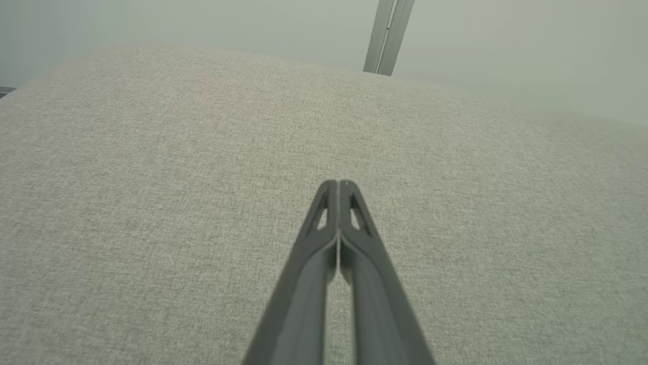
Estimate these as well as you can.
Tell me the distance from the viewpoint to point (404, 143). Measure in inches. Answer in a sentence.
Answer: The range from the camera to point (404, 143) is 11.5 inches.
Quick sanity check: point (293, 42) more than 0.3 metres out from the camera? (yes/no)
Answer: yes
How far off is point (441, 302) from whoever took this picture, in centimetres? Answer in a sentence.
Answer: Point (441, 302) appears at a camera distance of 18.3 centimetres.
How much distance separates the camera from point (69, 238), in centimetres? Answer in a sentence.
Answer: The camera sees point (69, 238) at a depth of 17.8 centimetres.
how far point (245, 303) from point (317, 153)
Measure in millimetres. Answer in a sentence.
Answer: In the real scene, point (245, 303) and point (317, 153) are separated by 135 millimetres, point to point.
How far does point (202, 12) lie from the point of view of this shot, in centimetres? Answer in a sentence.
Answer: The depth of point (202, 12) is 67.8 centimetres.
